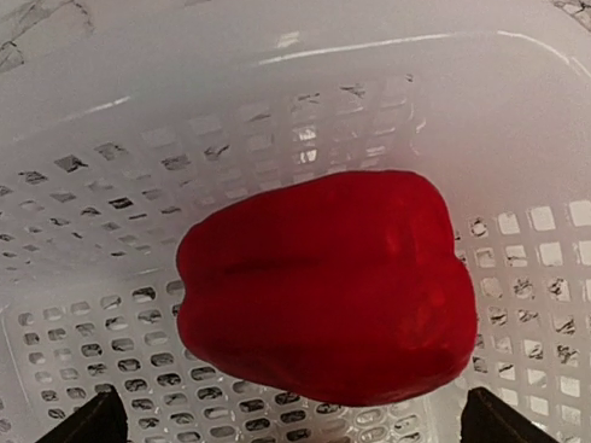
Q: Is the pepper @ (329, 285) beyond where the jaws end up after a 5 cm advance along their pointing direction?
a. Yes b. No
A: b
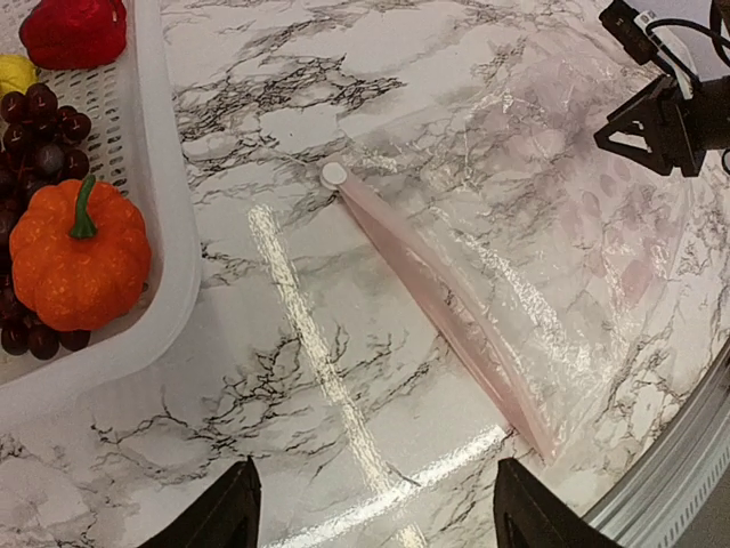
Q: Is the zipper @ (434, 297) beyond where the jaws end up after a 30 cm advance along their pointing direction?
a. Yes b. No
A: b
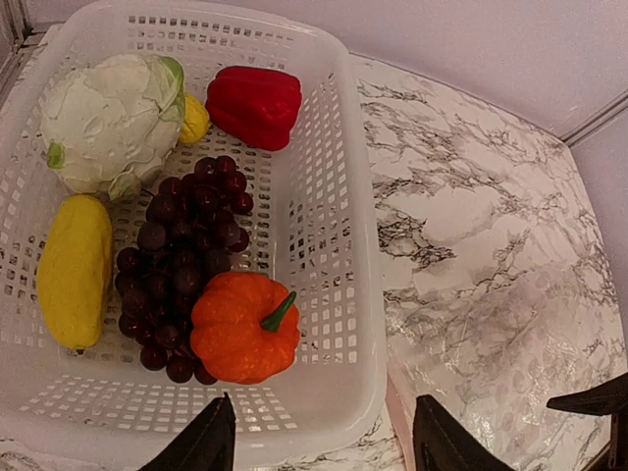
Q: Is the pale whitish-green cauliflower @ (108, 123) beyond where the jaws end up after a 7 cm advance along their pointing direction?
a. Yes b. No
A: a
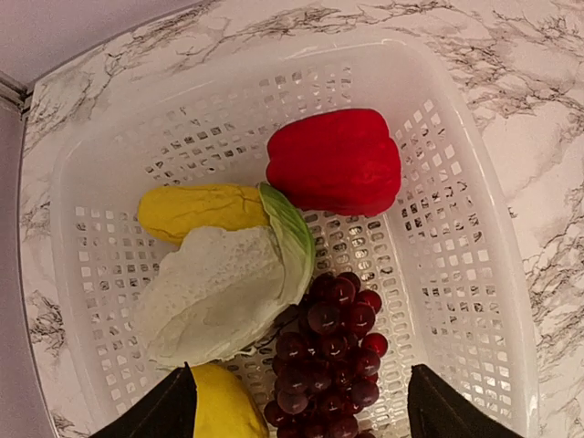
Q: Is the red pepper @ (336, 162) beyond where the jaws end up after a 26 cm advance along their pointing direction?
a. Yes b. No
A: b
